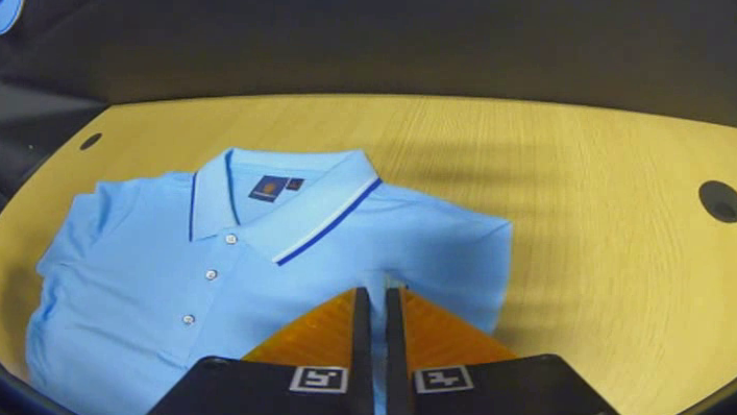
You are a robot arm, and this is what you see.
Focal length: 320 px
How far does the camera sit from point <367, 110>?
around 12.4 inches
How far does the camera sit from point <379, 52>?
around 10.5 inches
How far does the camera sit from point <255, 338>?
around 7.3 inches
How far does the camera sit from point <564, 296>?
around 6.7 inches
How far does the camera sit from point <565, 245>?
around 7.6 inches
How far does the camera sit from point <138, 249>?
around 9.6 inches
